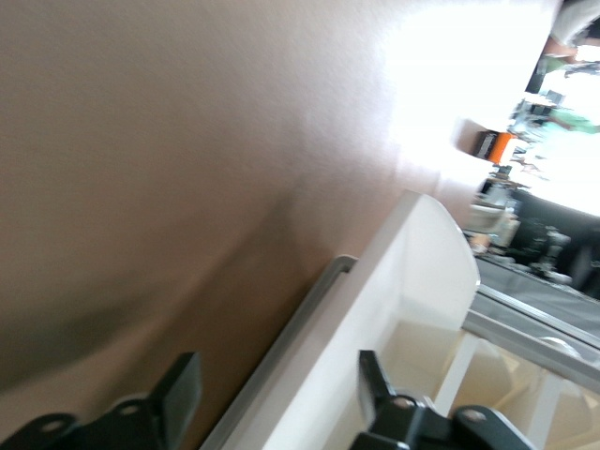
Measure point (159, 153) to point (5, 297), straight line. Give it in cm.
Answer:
8.0 centimeters.
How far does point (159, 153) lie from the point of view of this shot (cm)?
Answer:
16.1 centimeters.
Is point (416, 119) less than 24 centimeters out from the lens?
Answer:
No.
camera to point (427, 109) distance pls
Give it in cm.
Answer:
45.8 centimeters.
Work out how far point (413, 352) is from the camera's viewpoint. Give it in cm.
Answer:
39.0 centimeters.
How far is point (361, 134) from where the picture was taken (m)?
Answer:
0.326 meters.
